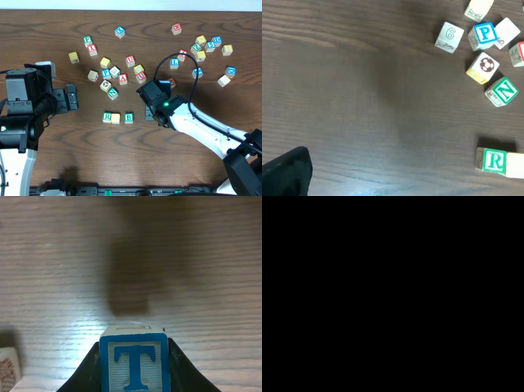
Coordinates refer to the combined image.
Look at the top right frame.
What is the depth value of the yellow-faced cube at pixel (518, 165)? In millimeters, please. Around 301 millimeters
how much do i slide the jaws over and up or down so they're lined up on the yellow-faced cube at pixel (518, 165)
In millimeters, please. Right: 121 millimeters, down: 160 millimeters
